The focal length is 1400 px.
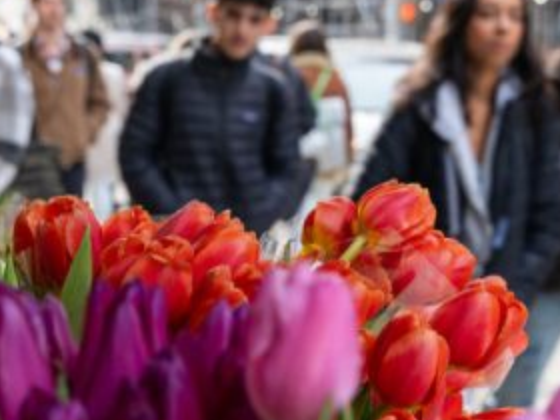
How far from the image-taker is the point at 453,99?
13.5 feet

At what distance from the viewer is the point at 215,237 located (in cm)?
112

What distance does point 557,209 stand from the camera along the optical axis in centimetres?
416

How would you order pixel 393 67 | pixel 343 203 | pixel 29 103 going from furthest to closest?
pixel 393 67 → pixel 29 103 → pixel 343 203

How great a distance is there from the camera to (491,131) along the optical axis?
415 centimetres

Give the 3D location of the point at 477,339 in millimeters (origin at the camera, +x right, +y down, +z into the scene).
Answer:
(154, 101, 1103)

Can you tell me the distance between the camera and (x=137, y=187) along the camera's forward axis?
504 cm

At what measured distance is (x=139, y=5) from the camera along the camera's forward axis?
5513cm

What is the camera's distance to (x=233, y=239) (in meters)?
1.10

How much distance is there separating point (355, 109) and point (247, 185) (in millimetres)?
7239

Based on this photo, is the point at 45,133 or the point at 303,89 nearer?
the point at 303,89

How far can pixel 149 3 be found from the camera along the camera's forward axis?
51899 millimetres

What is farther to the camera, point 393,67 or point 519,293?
point 393,67

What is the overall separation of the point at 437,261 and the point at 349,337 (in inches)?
19.2

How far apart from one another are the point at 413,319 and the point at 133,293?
0.24 metres

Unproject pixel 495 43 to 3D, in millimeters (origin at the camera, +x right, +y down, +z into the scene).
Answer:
(610, -475, 4022)

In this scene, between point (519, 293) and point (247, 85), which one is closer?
point (519, 293)

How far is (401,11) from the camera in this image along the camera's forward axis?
2998cm

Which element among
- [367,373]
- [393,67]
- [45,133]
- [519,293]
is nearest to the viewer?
[367,373]

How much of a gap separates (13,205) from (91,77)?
5.91 metres

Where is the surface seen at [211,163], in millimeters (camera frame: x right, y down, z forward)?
(-251, -170, 5071)

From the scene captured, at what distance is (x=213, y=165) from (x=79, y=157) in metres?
2.79

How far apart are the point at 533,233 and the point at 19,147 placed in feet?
5.88
